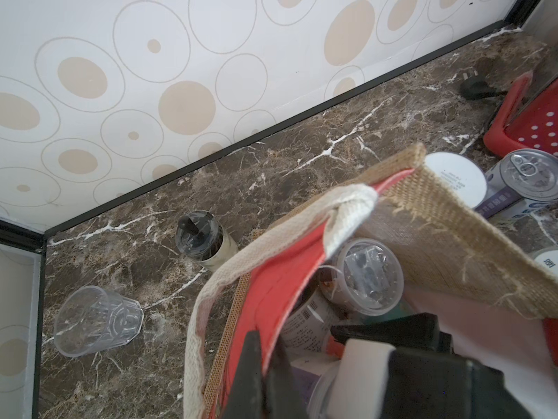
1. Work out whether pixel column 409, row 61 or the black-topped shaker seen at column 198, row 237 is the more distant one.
As for pixel column 409, row 61 and the black-topped shaker seen at column 198, row 237, the farther away is pixel column 409, row 61.
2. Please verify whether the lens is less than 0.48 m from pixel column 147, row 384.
yes
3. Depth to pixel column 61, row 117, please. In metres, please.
The estimated depth of pixel column 61, row 117 from the camera is 0.345 m.
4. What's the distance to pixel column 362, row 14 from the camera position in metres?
The z-distance from the camera to pixel column 362, row 14 is 0.437 m.
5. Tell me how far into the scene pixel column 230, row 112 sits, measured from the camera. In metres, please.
Pixel column 230, row 112 has a depth from the camera of 0.475 m.
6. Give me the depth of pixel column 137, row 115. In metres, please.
Judging by eye, pixel column 137, row 115 is 0.397 m from the camera.
